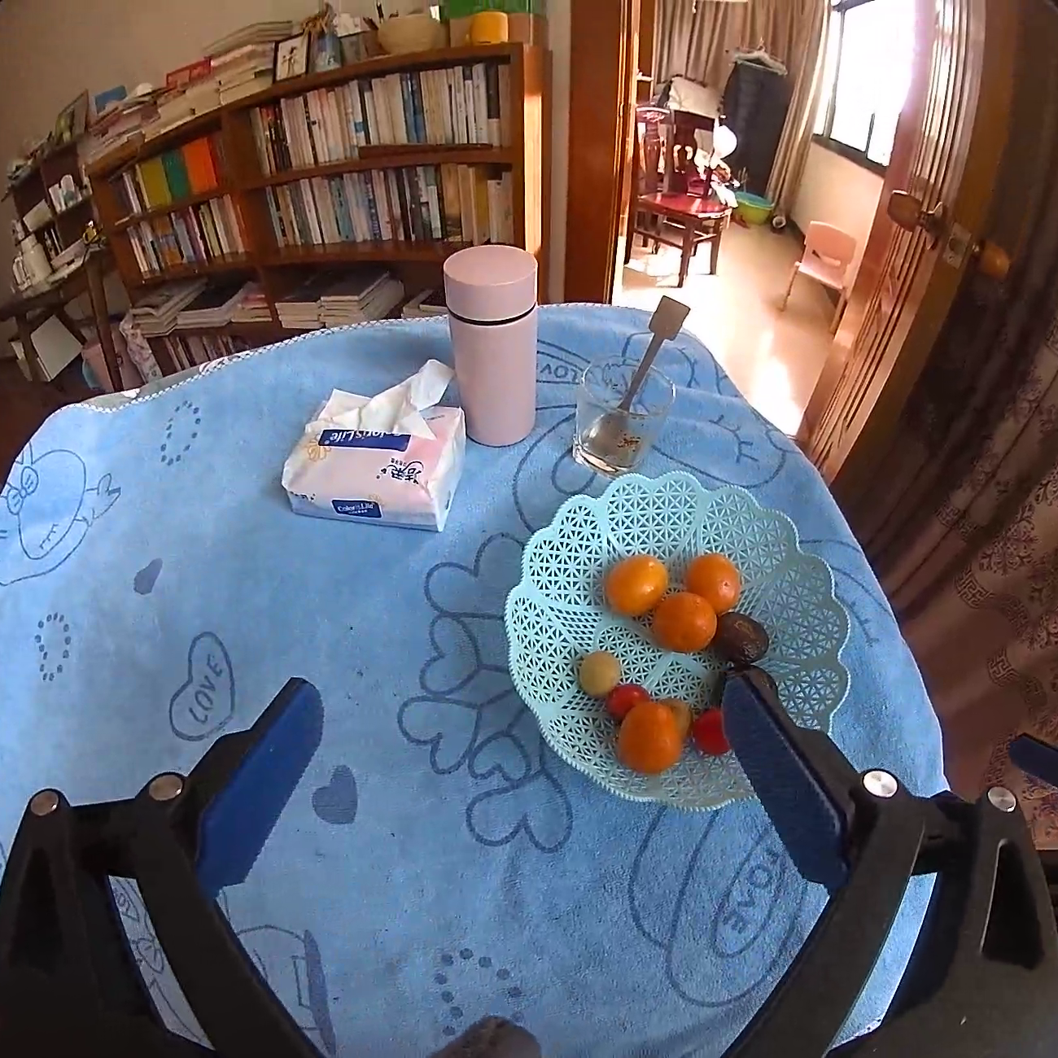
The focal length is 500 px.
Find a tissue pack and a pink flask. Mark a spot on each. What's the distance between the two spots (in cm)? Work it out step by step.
Tissue pack: at (376, 472), depth ≈ 33.9 cm
Pink flask: at (492, 347), depth ≈ 33.4 cm
Difference across the image ≈ 12.0 cm
Depth difference = 33.9 − 33.4 = 0.5 cm
Distance = √(difference across the image² + depth difference²) = √(12.0² + 0.5²) = 12.0 cm
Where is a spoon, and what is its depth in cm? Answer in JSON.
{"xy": [620, 422], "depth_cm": 34.9}
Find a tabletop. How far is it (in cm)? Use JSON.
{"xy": [365, 651], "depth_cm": 31.5}
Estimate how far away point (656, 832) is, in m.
0.249
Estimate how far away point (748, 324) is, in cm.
205.7
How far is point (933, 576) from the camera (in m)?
0.743
